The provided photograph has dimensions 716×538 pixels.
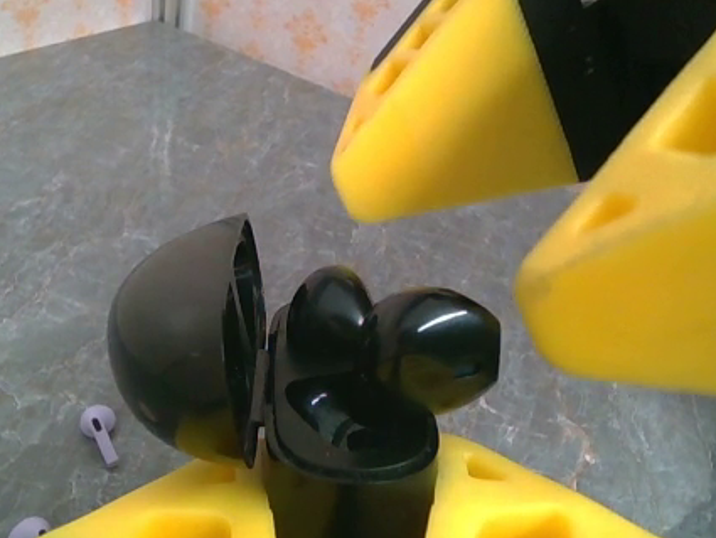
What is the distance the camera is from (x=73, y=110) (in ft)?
1.90

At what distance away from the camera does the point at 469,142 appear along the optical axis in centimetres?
14.9

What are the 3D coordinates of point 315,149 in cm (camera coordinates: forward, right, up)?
(62.0, -4.0, 11.3)

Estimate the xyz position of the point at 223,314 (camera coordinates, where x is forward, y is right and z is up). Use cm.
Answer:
(6.9, -1.4, -0.5)

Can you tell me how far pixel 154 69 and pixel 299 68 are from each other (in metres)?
0.19

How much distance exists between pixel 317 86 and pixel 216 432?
0.71 m

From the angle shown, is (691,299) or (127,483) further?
(127,483)

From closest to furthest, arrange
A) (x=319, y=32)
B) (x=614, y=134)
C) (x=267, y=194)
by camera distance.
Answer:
1. (x=614, y=134)
2. (x=267, y=194)
3. (x=319, y=32)

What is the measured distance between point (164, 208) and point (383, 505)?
45.3cm

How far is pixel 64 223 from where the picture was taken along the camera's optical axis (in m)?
0.45

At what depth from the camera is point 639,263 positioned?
0.220 ft

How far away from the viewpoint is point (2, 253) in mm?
416

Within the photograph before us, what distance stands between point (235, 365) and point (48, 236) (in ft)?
1.37

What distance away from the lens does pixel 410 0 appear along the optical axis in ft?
2.32

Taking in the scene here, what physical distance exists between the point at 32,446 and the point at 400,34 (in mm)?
269

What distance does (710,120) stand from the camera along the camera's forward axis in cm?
7.3

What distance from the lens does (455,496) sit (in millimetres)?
72

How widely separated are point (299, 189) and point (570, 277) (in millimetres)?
493

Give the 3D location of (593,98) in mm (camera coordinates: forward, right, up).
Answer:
(158, 57, 41)

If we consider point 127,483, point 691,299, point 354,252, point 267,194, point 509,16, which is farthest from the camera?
point 267,194

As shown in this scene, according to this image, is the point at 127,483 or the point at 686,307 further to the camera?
the point at 127,483

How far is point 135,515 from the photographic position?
2.68 inches

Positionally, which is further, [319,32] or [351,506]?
[319,32]
